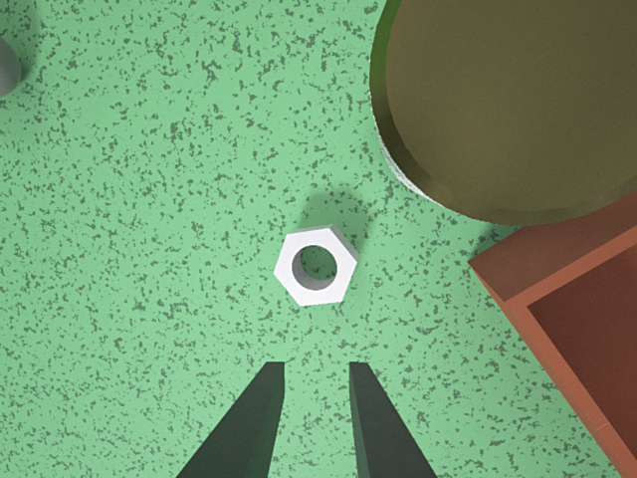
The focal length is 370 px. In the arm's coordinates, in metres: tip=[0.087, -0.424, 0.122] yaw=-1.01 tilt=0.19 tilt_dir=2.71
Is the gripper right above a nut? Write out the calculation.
Nut: at (307, 284)
Going straight down, the gripper lands at: (343, 303)
Gap right in the image ≈ -0.018 m
Gap up in the image ≈ 0.015 m
Image right, in the arm's axes = (cos(yaw), sin(yaw)) = (cos(-1.01), sin(-1.01)) = (0.532, -0.847)
Image up, in the arm's axes = (-sin(yaw), cos(yaw)) = (0.847, 0.532)
Move = gap right × image right + gap up × image up = -0.018 × (0.532, -0.847) + 0.015 × (0.847, 0.532) = (0.003, 0.023) m
Goal = tip + move = (0.087, -0.424) + (0.003, 0.023) = (0.090, -0.401) m
Length of the move = √(0.003² + 0.023²) = 0.023 m
Lined up (within 0.02 m)? 0.023 ≥ 0.02, so no
